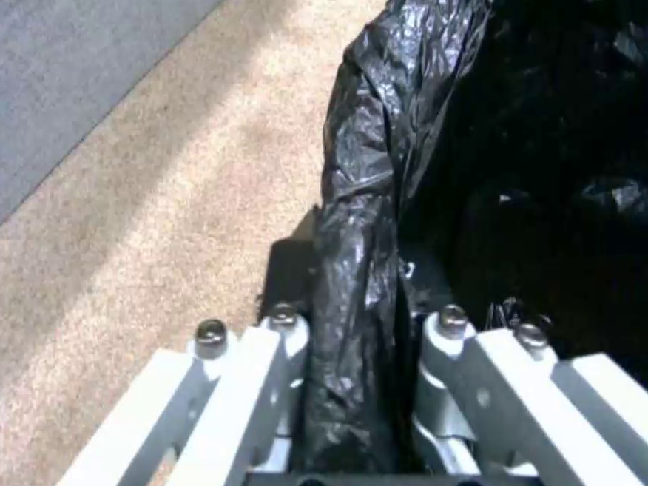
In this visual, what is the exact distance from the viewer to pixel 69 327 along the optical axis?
1.034ft

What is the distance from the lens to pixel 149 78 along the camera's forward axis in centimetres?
39.1

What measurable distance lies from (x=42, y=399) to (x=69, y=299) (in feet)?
0.214

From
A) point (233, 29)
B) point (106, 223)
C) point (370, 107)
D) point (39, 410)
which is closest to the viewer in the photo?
point (370, 107)

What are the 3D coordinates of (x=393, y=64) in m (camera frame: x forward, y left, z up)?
(0.125, -0.024, 0.046)

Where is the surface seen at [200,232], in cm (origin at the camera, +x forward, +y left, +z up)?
(34.0, 11.8, 0.7)

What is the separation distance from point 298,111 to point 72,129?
22.5 cm

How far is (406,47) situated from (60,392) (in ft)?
1.125

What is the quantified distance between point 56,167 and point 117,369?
173 millimetres

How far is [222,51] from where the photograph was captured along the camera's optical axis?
406mm

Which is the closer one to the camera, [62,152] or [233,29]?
[62,152]

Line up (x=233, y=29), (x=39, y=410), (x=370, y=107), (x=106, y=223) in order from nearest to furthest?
(x=370, y=107) → (x=39, y=410) → (x=106, y=223) → (x=233, y=29)

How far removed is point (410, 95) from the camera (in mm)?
125

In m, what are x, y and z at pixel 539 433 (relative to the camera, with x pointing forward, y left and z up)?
(0.066, -0.039, -0.026)

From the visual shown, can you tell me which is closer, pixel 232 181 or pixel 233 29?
pixel 232 181

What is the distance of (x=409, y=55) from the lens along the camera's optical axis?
0.416ft

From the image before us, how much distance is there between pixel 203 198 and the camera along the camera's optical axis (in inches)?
13.79

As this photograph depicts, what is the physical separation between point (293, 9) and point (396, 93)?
353 mm

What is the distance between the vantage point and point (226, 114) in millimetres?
380

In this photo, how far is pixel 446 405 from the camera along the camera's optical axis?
0.094 m

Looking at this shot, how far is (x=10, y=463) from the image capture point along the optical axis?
0.940 ft

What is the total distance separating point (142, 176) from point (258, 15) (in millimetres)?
196
